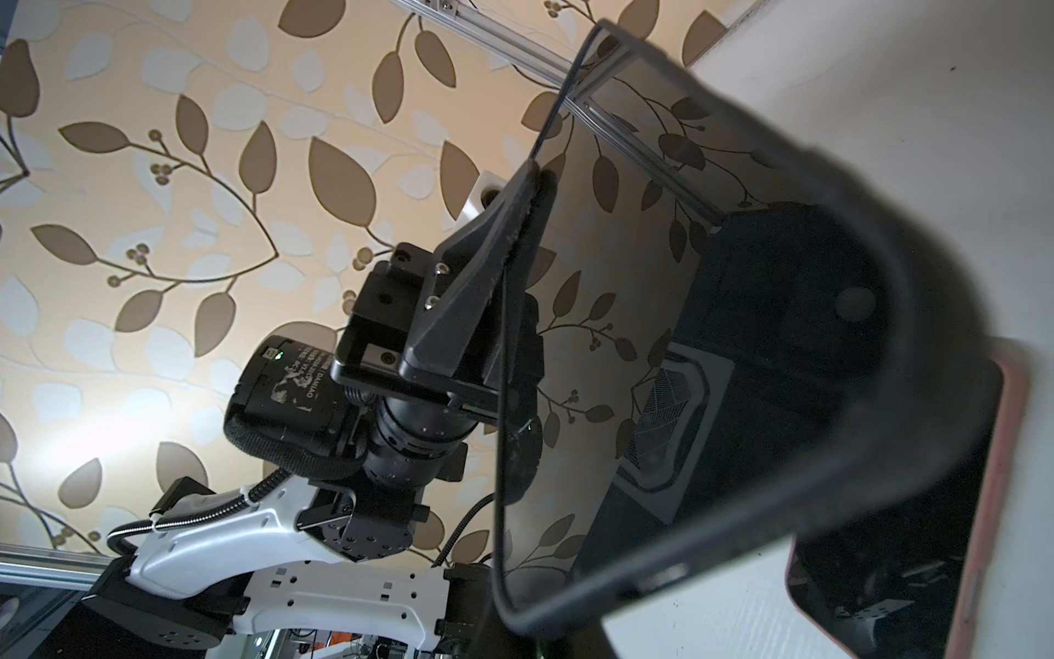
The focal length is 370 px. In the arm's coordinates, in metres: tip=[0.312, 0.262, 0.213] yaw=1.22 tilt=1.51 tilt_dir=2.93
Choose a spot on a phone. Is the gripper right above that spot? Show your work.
Phone: pixel (887, 580)
Going straight down, the gripper lands at: (1000, 637)
Error right in the picture ≈ -0.025 m
Error up in the picture ≈ 0.027 m
Picture right, in the arm's axes = (cos(yaw), sin(yaw)) = (cos(1.22), sin(1.22)) = (0.344, 0.939)
Picture up, in the arm's axes = (-sin(yaw), cos(yaw)) = (-0.939, 0.344)
Move = error right × picture right + error up × picture up = -0.025 × (0.344, 0.939) + 0.027 × (-0.939, 0.344) = (-0.034, -0.014) m
New position = tip + move = (0.312, 0.262) + (-0.034, -0.014) = (0.278, 0.248) m
Length of the move = √((-0.034)² + (-0.014)²) = 0.037 m
Lined up (within 0.02 m)? 0.037 ≥ 0.02, so no
